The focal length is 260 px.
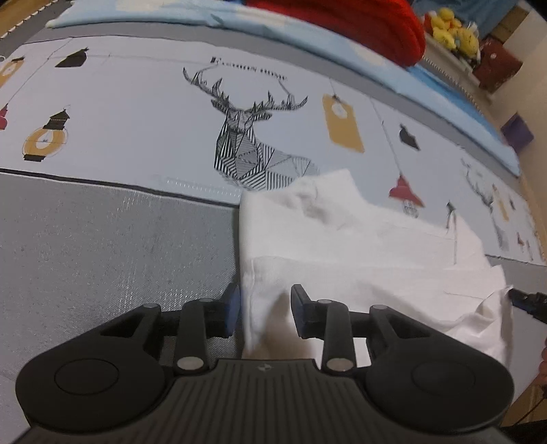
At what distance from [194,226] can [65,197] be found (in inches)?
5.39

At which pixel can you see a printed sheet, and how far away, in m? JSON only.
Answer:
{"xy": [143, 113], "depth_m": 0.254}

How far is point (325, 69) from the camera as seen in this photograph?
1.445 ft

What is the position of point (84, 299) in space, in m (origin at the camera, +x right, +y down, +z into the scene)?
(-0.149, 0.058, 0.163)

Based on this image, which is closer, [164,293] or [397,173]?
[164,293]

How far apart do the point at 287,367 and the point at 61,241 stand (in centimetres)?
22.1

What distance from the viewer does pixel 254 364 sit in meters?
0.061

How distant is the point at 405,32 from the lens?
495mm

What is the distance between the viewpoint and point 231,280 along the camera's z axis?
0.211m

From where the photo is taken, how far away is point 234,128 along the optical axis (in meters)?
0.285

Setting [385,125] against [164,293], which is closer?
[164,293]

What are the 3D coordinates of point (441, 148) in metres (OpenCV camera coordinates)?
(0.415, -0.190, 0.479)

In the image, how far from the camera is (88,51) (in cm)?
27.3

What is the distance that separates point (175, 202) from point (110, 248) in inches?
2.93

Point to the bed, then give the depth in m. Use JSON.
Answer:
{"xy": [102, 246], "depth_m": 0.185}

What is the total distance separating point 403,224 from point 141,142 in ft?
1.102

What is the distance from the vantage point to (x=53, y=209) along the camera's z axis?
17.8 cm

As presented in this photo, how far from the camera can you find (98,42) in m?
0.289

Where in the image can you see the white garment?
(359, 239)

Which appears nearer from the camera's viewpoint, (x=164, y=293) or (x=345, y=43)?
(x=164, y=293)
